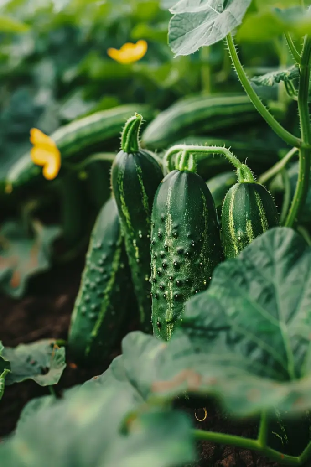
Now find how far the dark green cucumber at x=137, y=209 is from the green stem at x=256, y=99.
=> 10.8 centimeters
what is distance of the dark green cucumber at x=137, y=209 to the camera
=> 51.2 centimeters
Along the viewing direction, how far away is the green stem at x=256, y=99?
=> 47.9 centimeters
